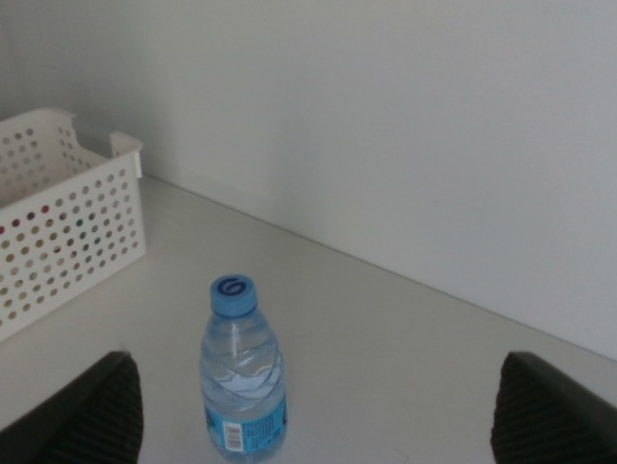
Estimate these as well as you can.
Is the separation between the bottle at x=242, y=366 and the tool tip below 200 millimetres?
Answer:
nope
